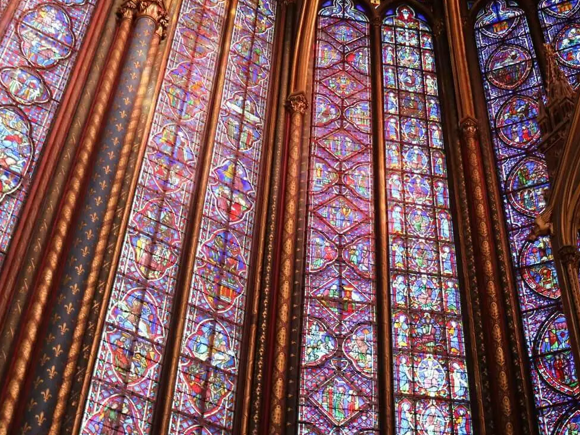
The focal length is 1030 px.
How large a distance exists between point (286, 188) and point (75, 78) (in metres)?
2.68

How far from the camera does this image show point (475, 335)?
436 inches

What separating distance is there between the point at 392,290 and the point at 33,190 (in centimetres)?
407

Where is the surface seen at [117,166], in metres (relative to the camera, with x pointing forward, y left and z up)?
(10.29, 1.71, 0.51)

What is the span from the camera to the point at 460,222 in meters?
12.3

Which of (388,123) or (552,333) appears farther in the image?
(388,123)

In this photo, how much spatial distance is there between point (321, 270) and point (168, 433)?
2917mm

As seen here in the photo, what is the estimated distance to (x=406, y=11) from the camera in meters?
15.3

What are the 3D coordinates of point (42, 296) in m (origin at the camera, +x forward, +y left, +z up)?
(9.16, 2.18, -0.69)

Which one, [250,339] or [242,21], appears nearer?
[250,339]

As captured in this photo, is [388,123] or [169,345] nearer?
[169,345]

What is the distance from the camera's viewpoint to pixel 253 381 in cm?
1024

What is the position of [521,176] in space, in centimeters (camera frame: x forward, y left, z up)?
(1263, -288, 50)

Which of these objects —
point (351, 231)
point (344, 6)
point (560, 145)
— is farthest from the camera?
point (344, 6)

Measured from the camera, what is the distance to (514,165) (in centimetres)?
1281

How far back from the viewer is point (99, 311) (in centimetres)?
927

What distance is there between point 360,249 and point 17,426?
4.85 m

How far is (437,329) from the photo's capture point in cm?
1133

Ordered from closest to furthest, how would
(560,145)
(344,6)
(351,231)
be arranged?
(560,145) → (351,231) → (344,6)

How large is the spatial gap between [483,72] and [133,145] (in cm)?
572

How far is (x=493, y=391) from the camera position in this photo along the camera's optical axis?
1035cm

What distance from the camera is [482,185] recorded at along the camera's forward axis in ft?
40.2

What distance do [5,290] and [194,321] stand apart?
193cm
